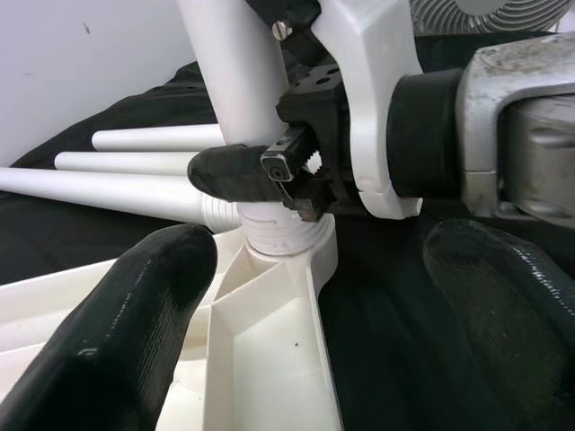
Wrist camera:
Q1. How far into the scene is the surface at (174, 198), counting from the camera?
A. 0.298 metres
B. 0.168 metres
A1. A

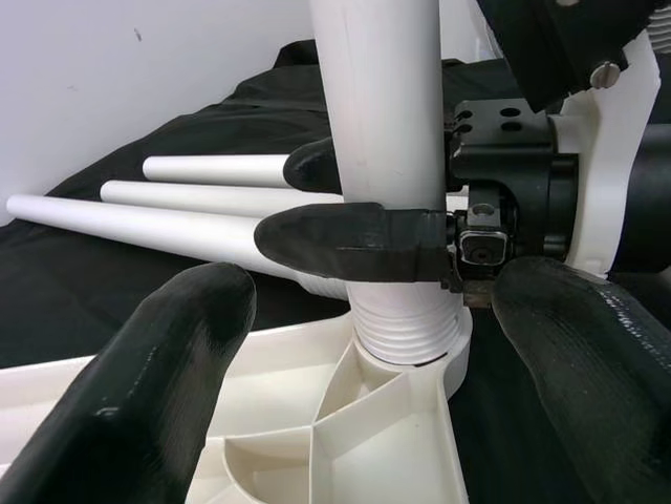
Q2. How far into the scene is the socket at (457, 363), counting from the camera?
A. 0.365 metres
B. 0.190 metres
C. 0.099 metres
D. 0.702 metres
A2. B

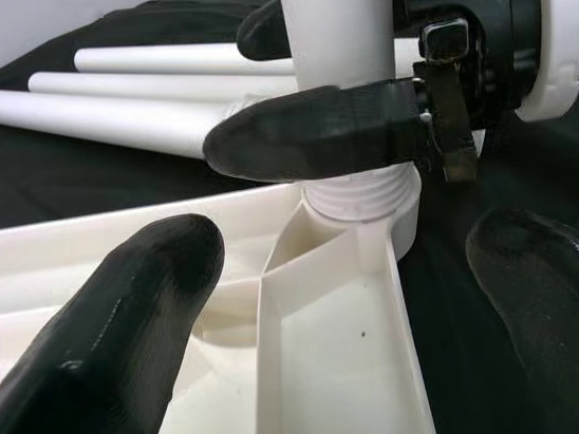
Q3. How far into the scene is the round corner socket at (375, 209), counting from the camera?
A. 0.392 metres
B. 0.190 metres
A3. B

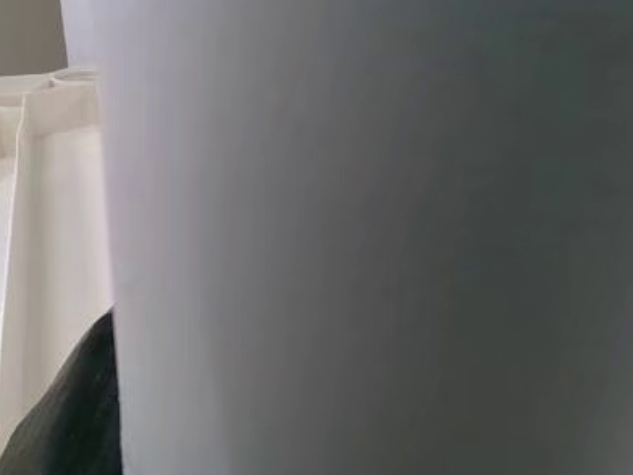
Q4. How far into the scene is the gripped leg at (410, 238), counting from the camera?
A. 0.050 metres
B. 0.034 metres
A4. A

